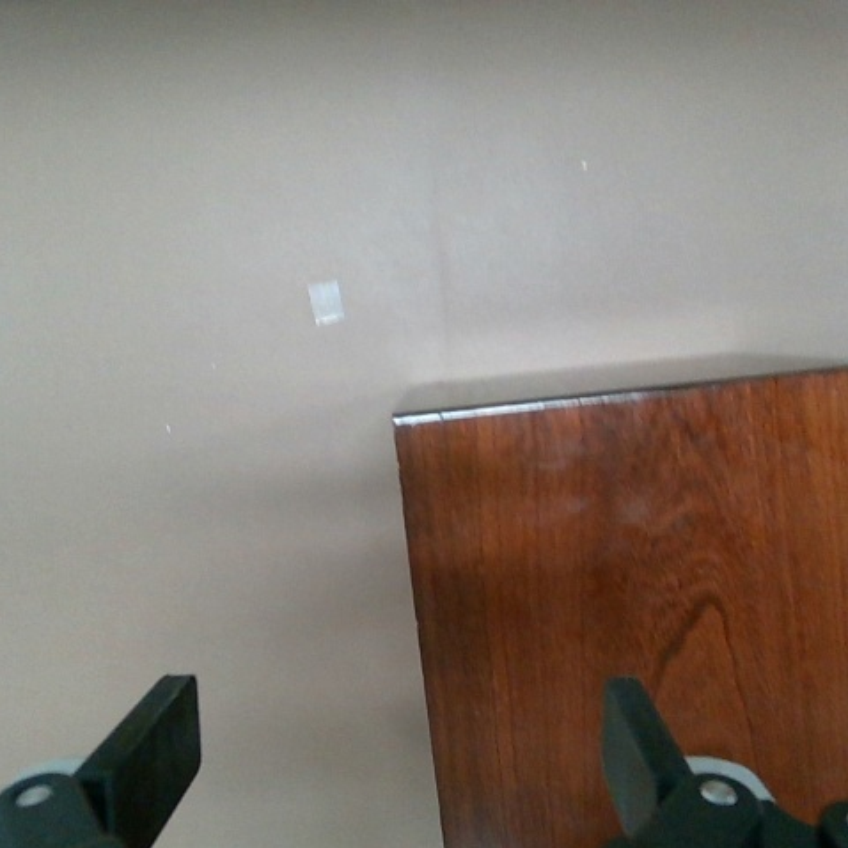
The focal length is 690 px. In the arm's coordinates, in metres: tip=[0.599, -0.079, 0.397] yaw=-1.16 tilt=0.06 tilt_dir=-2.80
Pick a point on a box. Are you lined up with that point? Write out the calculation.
Box: pixel (650, 586)
Going straight down, the gripper lands at: (425, 496)
Error right in the image ≈ 0.117 m
Error up in the image ≈ -0.051 m
Image right, in the arm's axes = (cos(yaw), sin(yaw)) = (cos(-1.16), sin(-1.16)) = (0.399, -0.917)
Image up, in the arm's axes = (-sin(yaw), cos(yaw)) = (0.917, 0.399)
Move = error right × image right + error up × image up = 0.117 × (0.399, -0.917) + (-0.051) × (0.917, 0.399) = (0.000, -0.128) m
Target = tip + move = (0.599, -0.079) + (0.000, -0.128) = (0.599, -0.207) m
Length of the move = √(0.000² + (-0.128)²) = 0.128 m
Lined up (within 0.02 m)? 0.128 ≥ 0.02, so no
